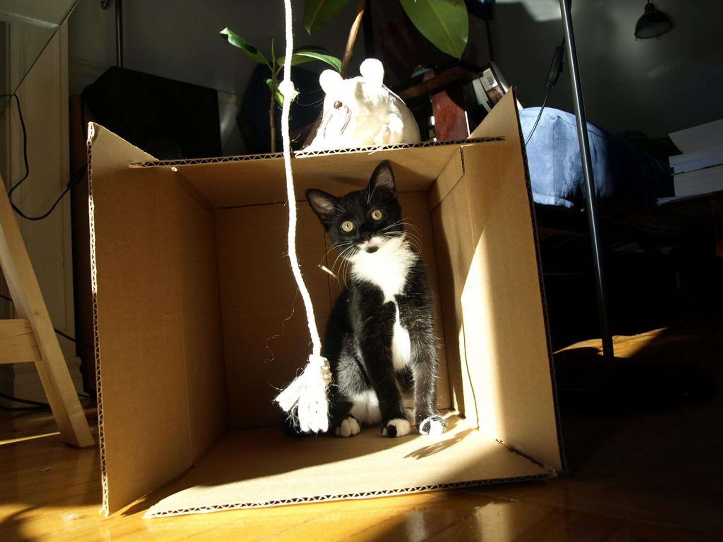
Prompt: the white plush mouse toy how wide
(1) 16.7 centimeters
(2) 11.7 centimeters
Response: 2

Prompt: Which is nearer to the camera, would you say: the white plush mouse toy or the black electronic device?
(1) the black electronic device
(2) the white plush mouse toy
Response: 2

